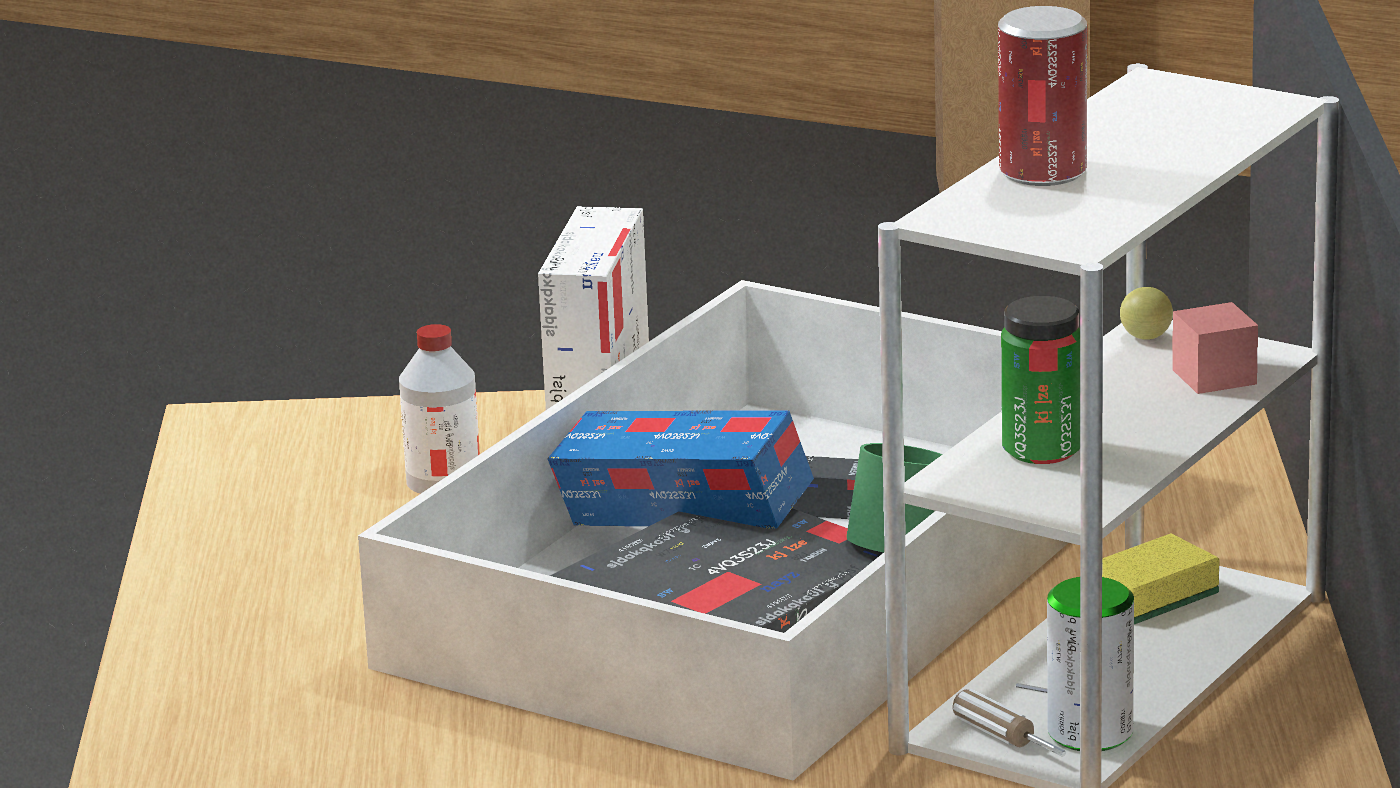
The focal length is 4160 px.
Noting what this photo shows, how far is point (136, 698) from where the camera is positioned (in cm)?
335.0

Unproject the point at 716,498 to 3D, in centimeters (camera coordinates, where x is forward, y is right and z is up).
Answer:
(345.6, 1.4, -8.7)

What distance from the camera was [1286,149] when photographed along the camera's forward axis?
357.9cm

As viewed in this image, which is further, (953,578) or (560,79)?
(560,79)

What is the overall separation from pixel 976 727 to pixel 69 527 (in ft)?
8.645

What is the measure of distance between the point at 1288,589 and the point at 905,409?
1.494ft

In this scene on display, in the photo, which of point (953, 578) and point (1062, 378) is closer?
point (1062, 378)

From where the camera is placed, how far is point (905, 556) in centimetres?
315.5

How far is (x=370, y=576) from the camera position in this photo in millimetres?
3344

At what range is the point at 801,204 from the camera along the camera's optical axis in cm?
663.7

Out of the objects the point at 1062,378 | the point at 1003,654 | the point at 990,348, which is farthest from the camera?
the point at 990,348

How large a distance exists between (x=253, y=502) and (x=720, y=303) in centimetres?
45.6

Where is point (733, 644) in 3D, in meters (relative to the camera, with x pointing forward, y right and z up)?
(3.169, 0.026, -0.191)

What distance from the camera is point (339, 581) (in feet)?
11.585

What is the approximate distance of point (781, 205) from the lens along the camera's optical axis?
6.636m

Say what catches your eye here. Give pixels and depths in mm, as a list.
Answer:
- can [1069, 663]: 3164 mm
- box [681, 467]: 3454 mm

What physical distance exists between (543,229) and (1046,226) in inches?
140.93

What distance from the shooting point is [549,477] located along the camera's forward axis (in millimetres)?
3553
